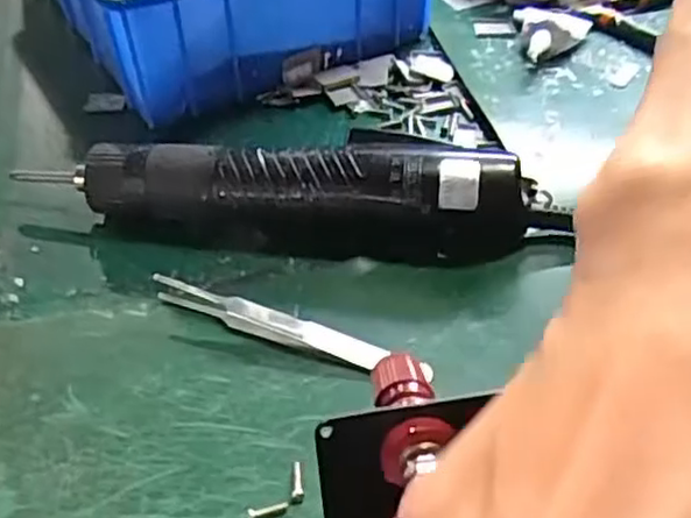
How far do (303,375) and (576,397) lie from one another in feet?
0.55

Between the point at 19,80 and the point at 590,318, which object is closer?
the point at 590,318

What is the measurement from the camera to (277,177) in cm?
33.8

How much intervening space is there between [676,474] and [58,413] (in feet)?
0.75

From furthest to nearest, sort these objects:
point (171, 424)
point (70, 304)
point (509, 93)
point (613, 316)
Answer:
point (509, 93) > point (70, 304) > point (171, 424) > point (613, 316)

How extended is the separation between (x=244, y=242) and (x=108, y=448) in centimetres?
11.1

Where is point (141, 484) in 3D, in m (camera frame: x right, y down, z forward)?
(-0.070, 0.078, 0.270)

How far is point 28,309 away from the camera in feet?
1.07

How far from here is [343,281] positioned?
13.28 inches

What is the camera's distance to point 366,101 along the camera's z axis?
1.397 ft

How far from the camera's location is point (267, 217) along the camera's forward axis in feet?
1.13

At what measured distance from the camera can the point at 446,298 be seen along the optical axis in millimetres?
326

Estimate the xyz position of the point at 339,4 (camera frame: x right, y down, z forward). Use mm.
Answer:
(-3, -139, 414)

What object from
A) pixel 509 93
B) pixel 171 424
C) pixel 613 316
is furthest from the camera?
pixel 509 93

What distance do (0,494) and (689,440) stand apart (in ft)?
0.75

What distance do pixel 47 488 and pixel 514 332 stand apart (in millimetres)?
181

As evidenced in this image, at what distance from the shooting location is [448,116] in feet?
1.35

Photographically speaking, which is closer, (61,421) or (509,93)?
(61,421)

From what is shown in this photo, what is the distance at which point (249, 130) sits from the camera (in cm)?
41.7

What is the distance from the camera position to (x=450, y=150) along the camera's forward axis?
33.5cm

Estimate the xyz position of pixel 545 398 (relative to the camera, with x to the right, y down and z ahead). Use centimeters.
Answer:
(3.9, 2.7, 15.1)

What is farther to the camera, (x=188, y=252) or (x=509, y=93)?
(x=509, y=93)

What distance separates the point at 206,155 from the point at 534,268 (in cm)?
15.1
